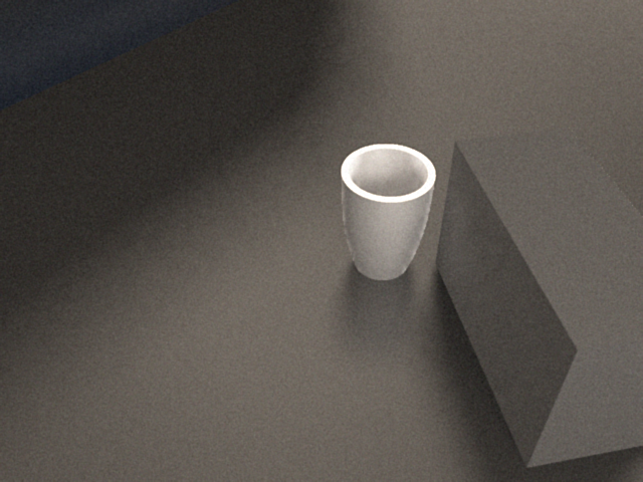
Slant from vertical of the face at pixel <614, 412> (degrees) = 0
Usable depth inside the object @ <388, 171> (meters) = 0.06
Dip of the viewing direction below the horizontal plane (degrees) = 44
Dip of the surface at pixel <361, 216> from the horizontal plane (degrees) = 88
